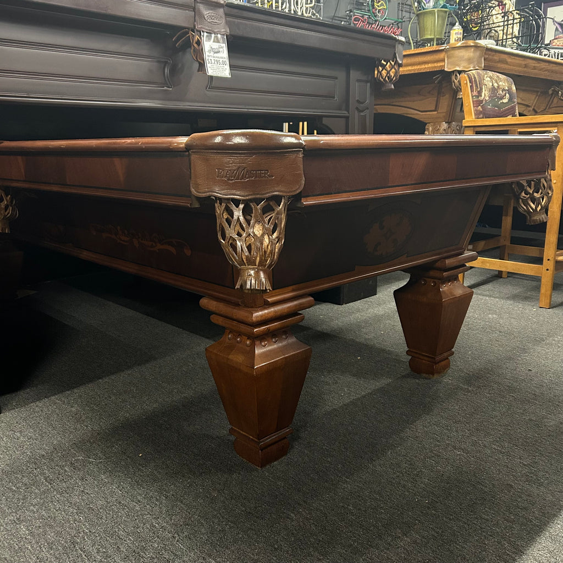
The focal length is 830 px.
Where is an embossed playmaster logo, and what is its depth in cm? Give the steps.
Pixel: (242, 174)
Opposite edges: (216, 174), (274, 176)
Span in pixels = √((274 − 216)² + (176 − 174)²) = 58 px
True span ≈ 12.3 cm
Depth = focal length × true span / span in pixels = 830 × 12.3 / 58 = 176.0 cm
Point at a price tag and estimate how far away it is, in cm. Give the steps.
Pixel: (215, 54)
Opposite edges: (211, 33), (220, 75)
Span in pixels = √((220 − 211)² + (75 − 33)²) = 43 px
True span ≈ 14.6 cm
Depth = focal length × true span / span in pixels = 830 × 14.6 / 43 = 281.8 cm
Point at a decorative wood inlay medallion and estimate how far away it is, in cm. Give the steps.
Pixel: (140, 239)
Opposite edges: (90, 228), (191, 249)
Span in pixels = √((191 − 90)² + (249 − 228)²) = 103 px
True span ≈ 29.6 cm
Depth = focal length × true span / span in pixels = 830 × 29.6 / 103 = 238.5 cm
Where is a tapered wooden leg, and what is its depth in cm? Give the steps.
Pixel: (259, 374)
Opposite edges: (256, 307), (263, 465)
Span in pixels = √((263 − 256)² + (465 − 307)²) = 158 px
True span ≈ 41.2 cm
Depth = focal length × true span / span in pixels = 830 × 41.2 / 158 = 216.4 cm
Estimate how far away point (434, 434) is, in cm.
245.1
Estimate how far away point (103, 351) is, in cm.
321.3
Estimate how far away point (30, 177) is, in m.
2.39
